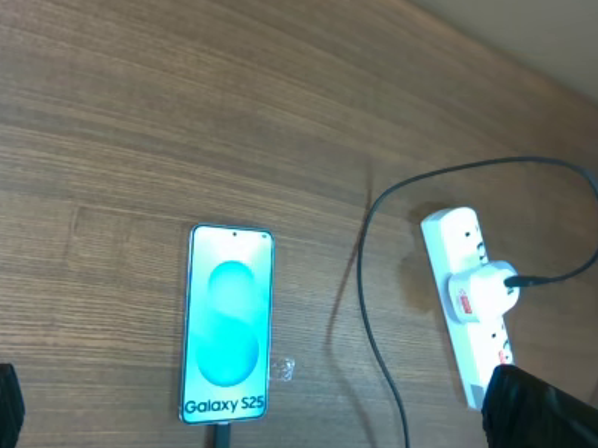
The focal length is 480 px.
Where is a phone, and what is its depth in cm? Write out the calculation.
Location: (225, 361)
Edges: (222, 422), (232, 227)
Apparent size = √((232 − 222)² + (422 − 227)²) = 195 px
Real size ≈ 14.6 cm
Distance from the camera = focal length × real size ÷ apparent size = 480 × 14.6 ÷ 195 = 35.9 cm
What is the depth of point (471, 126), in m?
0.54
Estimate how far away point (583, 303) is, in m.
0.61
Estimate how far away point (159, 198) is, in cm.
35.8
